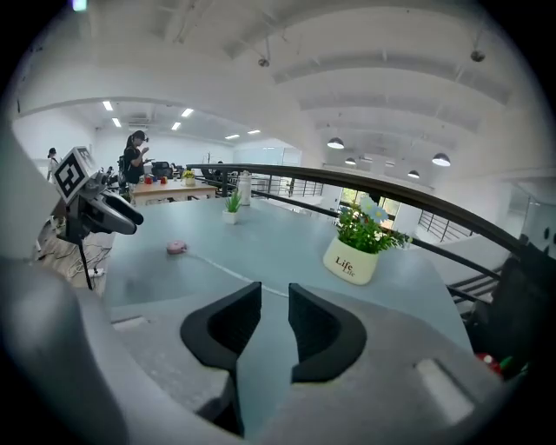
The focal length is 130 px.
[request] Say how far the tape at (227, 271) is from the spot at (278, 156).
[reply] About 552 centimeters
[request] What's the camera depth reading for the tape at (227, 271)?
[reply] About 25 centimeters
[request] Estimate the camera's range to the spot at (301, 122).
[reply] About 403 centimeters
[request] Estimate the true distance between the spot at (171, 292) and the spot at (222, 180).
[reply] About 144 centimeters
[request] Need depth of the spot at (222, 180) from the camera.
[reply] About 142 centimeters
